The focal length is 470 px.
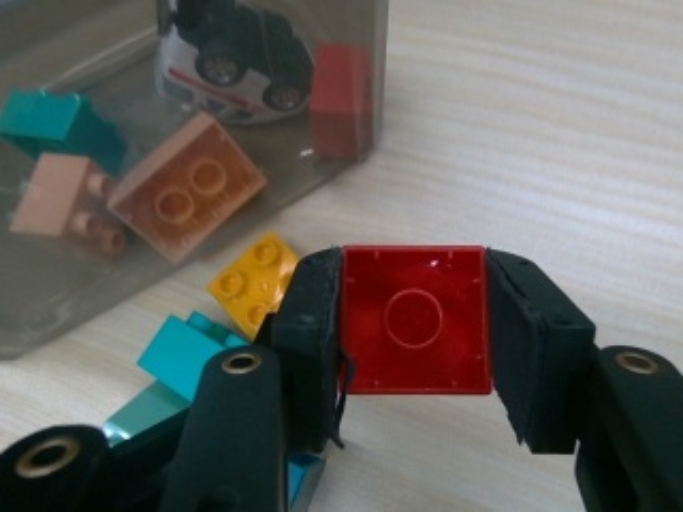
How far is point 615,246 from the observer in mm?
172

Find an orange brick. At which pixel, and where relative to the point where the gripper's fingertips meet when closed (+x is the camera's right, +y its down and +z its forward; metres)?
(252, 280), offset (-0.048, 0.002, 0.058)

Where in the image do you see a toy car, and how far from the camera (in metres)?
(231, 54), 0.161 metres

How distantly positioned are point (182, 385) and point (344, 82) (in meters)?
0.11

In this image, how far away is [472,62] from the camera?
210mm

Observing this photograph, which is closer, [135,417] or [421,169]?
[135,417]

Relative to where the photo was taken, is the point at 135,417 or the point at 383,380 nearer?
the point at 383,380

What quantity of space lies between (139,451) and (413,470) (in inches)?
4.63

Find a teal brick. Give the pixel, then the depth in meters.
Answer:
[54, 120], 0.187 meters

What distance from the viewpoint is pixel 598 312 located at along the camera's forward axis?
16.5 cm

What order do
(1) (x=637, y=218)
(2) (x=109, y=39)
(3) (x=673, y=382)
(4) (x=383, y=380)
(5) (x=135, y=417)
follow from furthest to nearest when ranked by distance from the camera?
(2) (x=109, y=39) → (1) (x=637, y=218) → (5) (x=135, y=417) → (4) (x=383, y=380) → (3) (x=673, y=382)

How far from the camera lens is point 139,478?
0.212 ft

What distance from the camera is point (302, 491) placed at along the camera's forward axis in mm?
141

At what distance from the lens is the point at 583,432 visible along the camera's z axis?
70 mm

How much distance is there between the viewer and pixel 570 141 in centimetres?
19.0

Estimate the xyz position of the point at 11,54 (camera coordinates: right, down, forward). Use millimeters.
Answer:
(-170, -104, 250)

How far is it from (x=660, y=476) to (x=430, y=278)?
5.3cm

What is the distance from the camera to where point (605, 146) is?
187 mm

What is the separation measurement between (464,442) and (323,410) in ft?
0.34

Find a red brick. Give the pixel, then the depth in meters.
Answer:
(413, 318), 0.093 meters

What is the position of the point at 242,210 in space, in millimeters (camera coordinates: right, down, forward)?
(-39, -18, 185)
